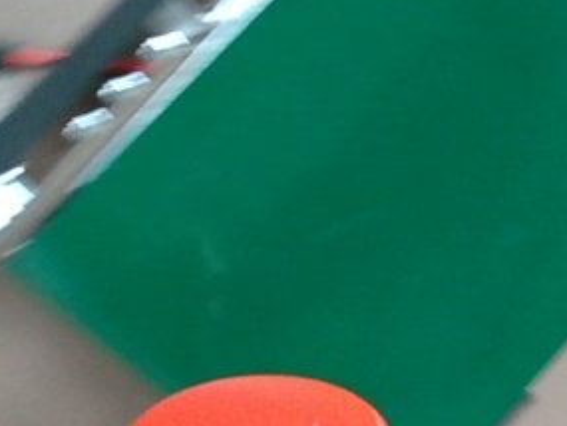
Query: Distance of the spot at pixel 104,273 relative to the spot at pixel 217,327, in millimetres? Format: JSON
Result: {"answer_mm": 35}
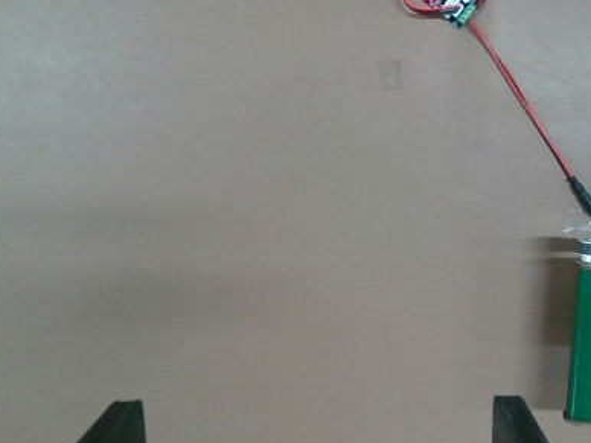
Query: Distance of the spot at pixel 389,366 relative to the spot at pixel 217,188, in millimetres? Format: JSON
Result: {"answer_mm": 260}
